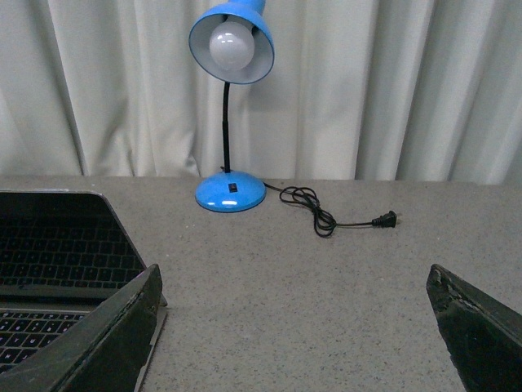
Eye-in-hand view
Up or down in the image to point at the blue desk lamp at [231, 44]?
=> up
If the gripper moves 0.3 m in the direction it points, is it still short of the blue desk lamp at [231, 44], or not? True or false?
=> true
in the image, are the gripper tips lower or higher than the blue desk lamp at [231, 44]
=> lower
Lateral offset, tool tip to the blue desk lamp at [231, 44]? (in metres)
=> 0.046 m to the left
